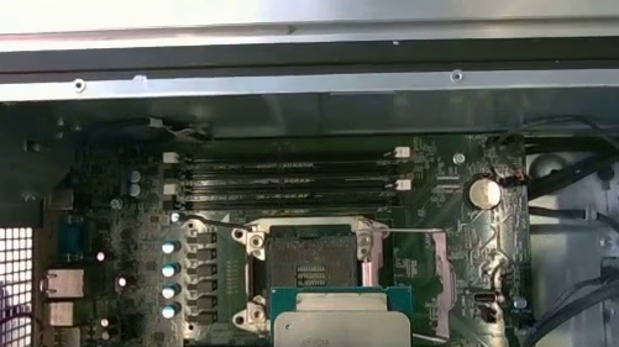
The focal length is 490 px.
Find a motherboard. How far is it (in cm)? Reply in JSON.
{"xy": [183, 232], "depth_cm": 32.3}
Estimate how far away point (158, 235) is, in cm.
32.3
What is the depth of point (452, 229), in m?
0.320
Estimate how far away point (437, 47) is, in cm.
17.7
